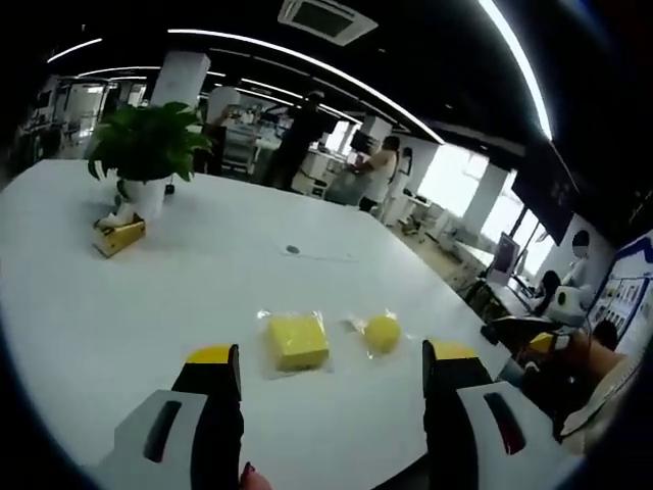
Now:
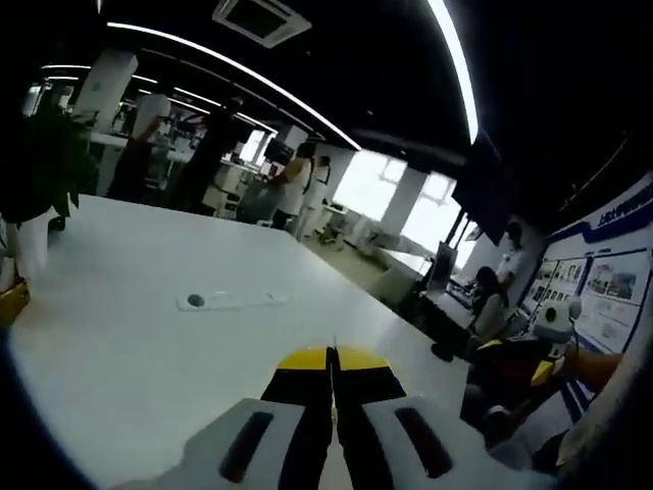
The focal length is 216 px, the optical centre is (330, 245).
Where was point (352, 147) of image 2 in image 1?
[435, 140]
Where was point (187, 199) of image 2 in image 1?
[277, 183]
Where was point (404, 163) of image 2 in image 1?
[486, 159]
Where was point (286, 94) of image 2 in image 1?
[366, 88]
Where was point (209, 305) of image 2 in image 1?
[304, 254]
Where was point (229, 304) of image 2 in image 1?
[317, 256]
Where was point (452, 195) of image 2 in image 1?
[512, 188]
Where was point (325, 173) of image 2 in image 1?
[407, 163]
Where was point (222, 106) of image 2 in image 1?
[304, 98]
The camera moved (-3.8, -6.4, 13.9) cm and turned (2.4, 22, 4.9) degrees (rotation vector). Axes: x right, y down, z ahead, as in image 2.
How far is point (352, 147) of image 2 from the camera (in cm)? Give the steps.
In image 1: (435, 140)
Lens distortion: too large to triangulate
Estimated depth ≈ 583.9 cm
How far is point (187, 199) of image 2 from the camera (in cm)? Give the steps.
In image 1: (277, 183)
Lens distortion: too large to triangulate
Estimated depth ≈ 228.4 cm
